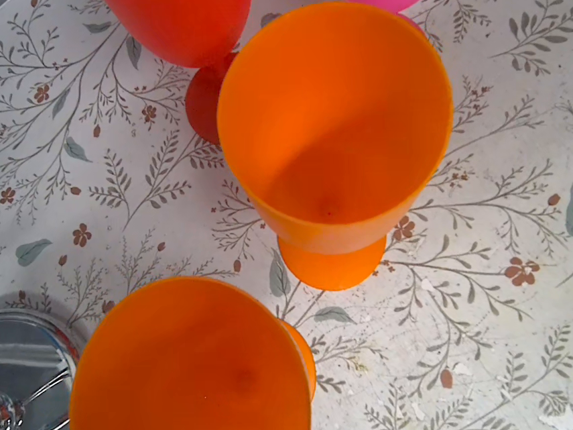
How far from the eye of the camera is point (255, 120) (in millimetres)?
198

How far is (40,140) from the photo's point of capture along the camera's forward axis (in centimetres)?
37.2

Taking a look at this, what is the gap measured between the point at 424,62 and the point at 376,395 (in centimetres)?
20.1

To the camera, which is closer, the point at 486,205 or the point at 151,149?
the point at 486,205

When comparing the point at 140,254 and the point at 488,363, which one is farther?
the point at 140,254

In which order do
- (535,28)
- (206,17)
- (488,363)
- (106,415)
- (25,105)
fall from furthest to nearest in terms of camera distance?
(25,105), (535,28), (488,363), (206,17), (106,415)

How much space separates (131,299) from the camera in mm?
156

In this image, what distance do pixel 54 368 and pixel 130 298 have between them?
0.199 metres

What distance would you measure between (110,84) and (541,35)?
0.330 metres

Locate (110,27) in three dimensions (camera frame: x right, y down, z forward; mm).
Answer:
(-158, -155, 393)

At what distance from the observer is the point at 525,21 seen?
1.145 ft

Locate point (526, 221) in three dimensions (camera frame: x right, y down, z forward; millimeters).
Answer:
(153, 5, 313)

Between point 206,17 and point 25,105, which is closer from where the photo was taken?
point 206,17

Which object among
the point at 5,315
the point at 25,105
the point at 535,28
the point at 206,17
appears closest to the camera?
the point at 206,17

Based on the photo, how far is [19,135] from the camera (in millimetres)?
375

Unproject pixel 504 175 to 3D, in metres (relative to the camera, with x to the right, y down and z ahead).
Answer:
(0.143, -0.024, 0.322)

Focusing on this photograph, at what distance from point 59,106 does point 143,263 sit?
15.8cm

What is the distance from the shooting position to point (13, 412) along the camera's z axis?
291 mm

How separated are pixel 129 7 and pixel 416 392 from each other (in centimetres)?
26.3

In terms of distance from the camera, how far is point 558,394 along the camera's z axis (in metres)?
0.285

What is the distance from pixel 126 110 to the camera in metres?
0.369

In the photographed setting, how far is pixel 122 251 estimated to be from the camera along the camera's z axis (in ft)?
1.109

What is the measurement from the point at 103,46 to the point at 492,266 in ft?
1.144
